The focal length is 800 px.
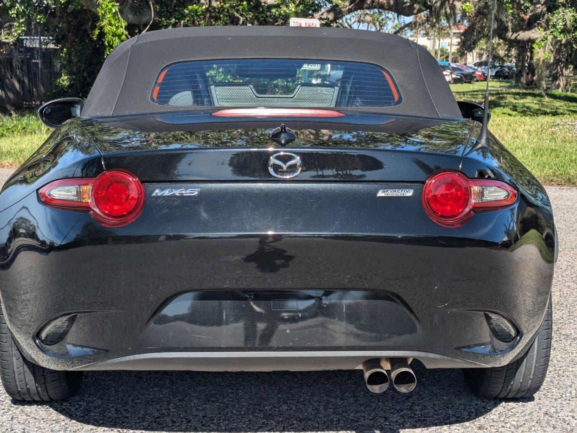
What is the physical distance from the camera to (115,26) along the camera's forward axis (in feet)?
47.1

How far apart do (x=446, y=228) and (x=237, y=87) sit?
1548mm

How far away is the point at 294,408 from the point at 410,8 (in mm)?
17252

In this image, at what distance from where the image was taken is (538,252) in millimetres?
2791

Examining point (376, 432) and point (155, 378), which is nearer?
point (376, 432)

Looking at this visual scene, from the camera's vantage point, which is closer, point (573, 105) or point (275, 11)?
point (275, 11)

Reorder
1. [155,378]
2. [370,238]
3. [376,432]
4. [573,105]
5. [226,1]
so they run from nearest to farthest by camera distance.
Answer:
1. [370,238]
2. [376,432]
3. [155,378]
4. [226,1]
5. [573,105]

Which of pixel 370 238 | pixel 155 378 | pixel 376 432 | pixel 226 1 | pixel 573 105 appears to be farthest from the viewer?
pixel 573 105

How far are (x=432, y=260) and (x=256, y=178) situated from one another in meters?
0.62

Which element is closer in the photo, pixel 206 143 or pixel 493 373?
pixel 206 143

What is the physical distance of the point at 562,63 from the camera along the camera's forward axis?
31978mm

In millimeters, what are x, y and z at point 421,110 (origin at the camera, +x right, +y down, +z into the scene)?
(580, -464, 3506)

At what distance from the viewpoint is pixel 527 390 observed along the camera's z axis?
128 inches

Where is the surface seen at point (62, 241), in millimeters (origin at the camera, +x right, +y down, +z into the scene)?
(-727, 81, 2584)

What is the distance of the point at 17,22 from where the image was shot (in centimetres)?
1488

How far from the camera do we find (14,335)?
112 inches

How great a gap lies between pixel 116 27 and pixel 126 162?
41.1ft

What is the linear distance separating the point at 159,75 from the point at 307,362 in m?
1.63

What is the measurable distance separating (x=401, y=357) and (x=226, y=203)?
794mm

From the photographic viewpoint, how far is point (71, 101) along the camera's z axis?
4066 millimetres

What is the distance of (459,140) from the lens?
113 inches

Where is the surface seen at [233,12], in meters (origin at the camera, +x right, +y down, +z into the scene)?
(-1.16, -4.31, 16.92)

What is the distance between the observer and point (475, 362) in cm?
275
